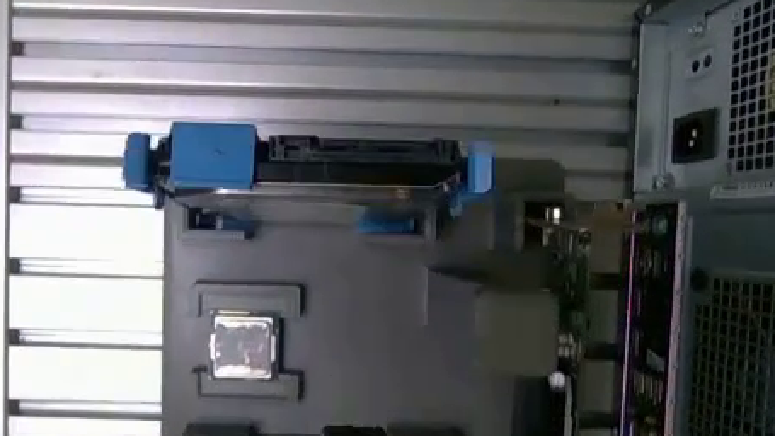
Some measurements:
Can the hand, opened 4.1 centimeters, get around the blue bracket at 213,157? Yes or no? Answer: yes
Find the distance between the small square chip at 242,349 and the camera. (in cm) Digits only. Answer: 35.4
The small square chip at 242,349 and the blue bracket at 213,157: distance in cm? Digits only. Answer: 16.3
